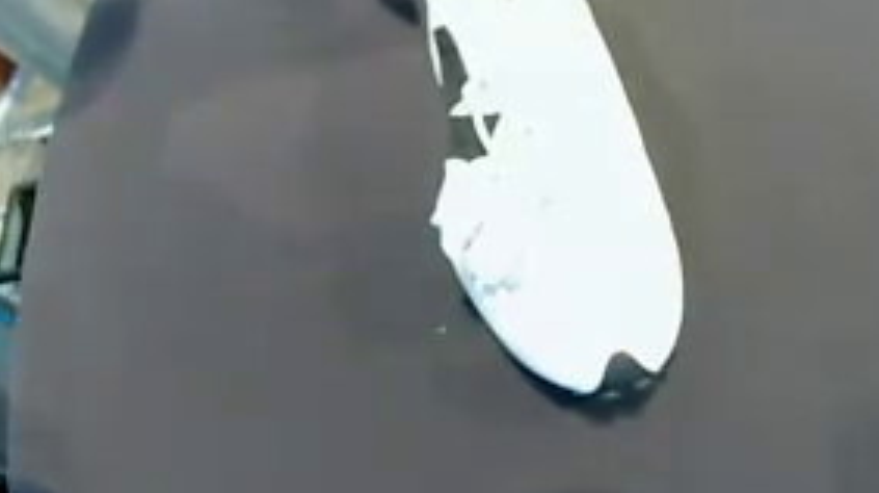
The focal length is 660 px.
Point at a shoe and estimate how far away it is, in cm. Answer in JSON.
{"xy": [550, 213], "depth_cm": 27.9}
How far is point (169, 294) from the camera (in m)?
0.364
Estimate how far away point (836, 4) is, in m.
0.382
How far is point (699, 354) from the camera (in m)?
0.322
